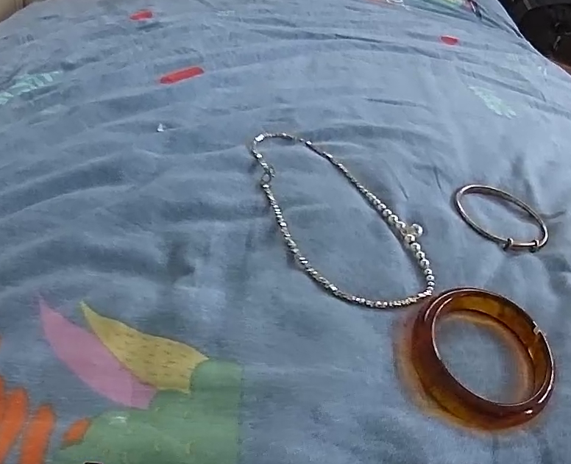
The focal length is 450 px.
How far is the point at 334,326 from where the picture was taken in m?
0.198

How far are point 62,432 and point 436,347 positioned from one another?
0.530ft

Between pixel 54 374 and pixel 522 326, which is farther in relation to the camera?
pixel 522 326

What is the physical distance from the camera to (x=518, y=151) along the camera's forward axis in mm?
375

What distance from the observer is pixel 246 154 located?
0.984 feet

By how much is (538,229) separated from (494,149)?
0.359 feet

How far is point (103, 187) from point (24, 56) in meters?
0.433

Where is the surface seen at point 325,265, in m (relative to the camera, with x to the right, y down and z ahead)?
(0.020, 0.016, 0.226)

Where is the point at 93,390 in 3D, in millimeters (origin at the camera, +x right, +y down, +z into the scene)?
(-78, 60, 163)

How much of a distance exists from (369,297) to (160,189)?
13.5 cm

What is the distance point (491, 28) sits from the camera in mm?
1075

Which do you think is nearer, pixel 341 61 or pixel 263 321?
pixel 263 321

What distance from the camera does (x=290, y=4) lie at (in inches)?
31.60

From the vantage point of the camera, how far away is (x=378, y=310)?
0.680ft

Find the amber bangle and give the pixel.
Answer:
[484, 358]

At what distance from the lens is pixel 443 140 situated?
35.3cm

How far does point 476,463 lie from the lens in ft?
0.503

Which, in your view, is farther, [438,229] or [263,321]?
[438,229]
